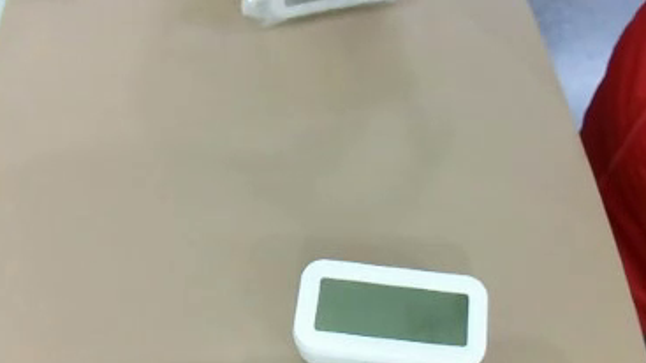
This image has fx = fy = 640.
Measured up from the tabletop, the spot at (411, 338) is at 4.6 cm.
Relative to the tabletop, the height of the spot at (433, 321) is 4.6 cm.
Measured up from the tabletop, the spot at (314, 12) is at 0.0 cm.
